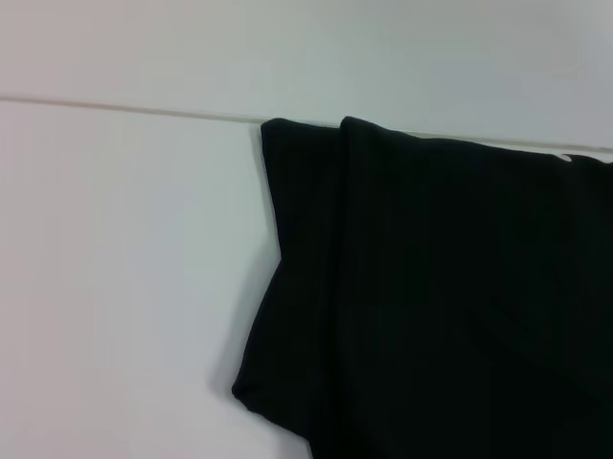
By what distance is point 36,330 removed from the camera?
0.696 feet

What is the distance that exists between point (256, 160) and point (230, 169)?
17 mm

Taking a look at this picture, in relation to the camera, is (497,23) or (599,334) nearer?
(599,334)

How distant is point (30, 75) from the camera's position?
0.940 ft

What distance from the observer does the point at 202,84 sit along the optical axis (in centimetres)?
32.3

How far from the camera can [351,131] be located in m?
0.319

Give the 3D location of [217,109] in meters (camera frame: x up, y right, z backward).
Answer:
(0.066, -0.044, -0.313)

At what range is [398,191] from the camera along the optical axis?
302mm

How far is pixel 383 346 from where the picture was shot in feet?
0.781

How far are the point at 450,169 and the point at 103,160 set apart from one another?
183 mm

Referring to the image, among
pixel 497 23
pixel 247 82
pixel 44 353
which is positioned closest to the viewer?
pixel 44 353

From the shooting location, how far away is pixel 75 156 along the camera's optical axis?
0.266m

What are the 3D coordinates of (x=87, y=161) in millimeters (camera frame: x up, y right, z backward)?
(33, -96, -267)

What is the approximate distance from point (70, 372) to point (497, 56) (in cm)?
38.6

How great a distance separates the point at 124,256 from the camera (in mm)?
242

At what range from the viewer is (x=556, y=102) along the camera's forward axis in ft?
1.437

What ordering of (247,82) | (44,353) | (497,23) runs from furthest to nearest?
(497,23) > (247,82) > (44,353)

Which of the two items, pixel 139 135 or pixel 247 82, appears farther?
pixel 247 82

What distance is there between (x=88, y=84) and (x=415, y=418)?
0.724 feet

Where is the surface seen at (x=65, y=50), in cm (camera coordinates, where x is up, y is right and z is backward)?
(9.5, -12.1, -30.5)

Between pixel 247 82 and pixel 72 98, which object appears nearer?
pixel 72 98

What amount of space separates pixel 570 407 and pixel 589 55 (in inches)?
14.57

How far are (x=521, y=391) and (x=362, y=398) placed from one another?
73mm
